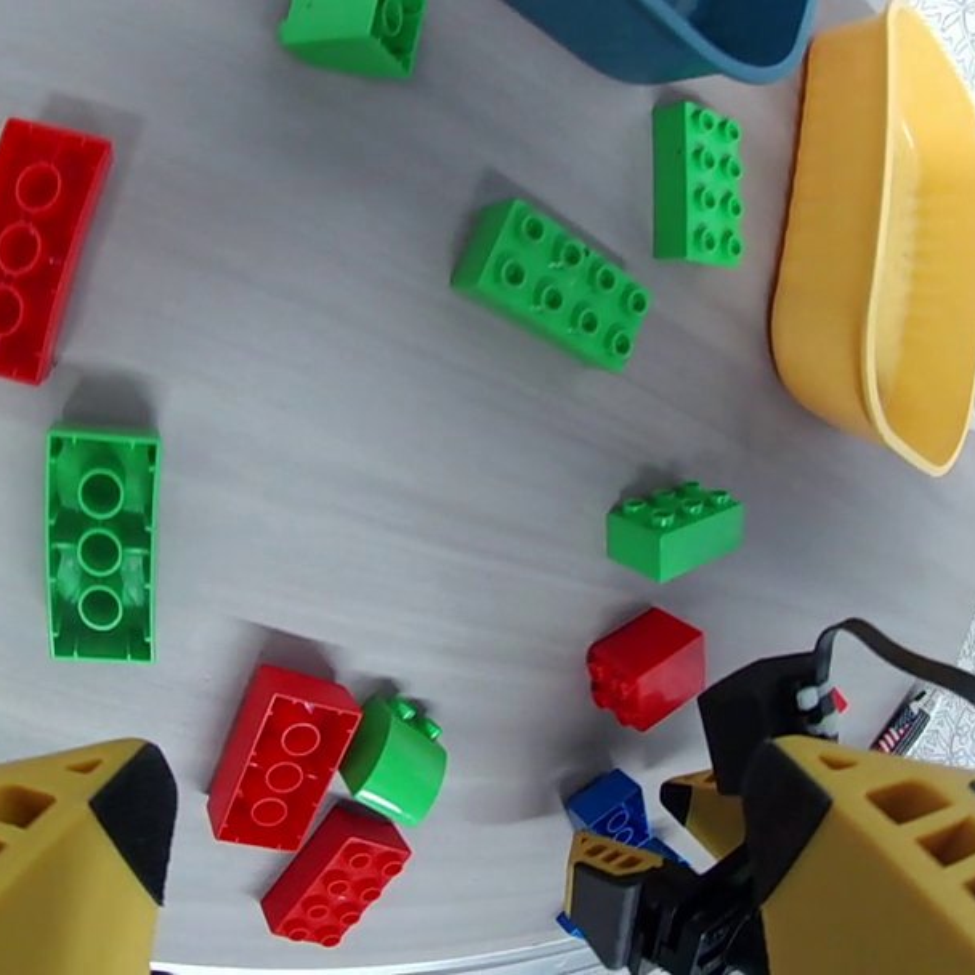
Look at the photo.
After turning the printed photo 180 degrees, which side of the red plastic cube brick at column 294, row 725 is the green block at column 526, row 268 on, right or left? Answer in JSON.
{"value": "left"}

Do you agree or disagree: the gripper isn't to the left of the red plastic cube brick at column 294, row 725 in the wrist camera image. Answer in JSON.
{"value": "agree"}

Hit the yellow tub at column 887, row 371 from its right side, as seen in the image: would it move toward the picture's middle? Answer in JSON.
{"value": "yes"}

